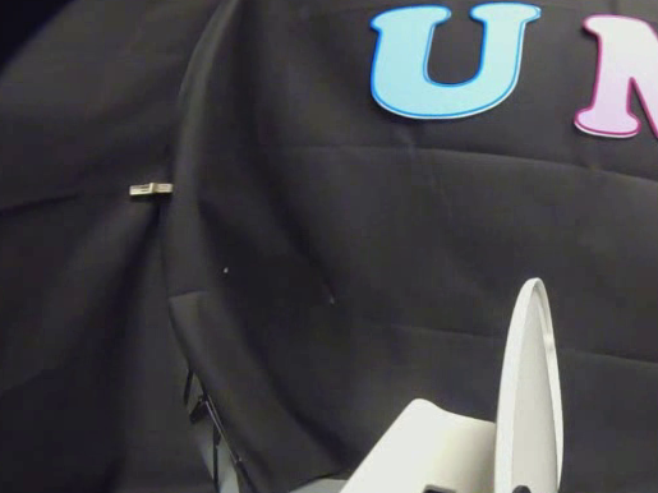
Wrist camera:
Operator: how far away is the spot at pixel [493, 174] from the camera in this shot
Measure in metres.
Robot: Its depth is about 0.738 metres.
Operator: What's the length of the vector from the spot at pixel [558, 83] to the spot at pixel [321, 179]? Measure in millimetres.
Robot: Roughly 540 millimetres in a straight line.
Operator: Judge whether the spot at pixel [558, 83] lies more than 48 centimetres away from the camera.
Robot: Yes.
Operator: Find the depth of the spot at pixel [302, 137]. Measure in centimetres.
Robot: It's roughly 93.8 centimetres from the lens.
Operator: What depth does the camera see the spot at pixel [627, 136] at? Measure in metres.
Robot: Maybe 0.594 metres.
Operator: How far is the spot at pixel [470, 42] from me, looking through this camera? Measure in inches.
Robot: 28.7 inches.
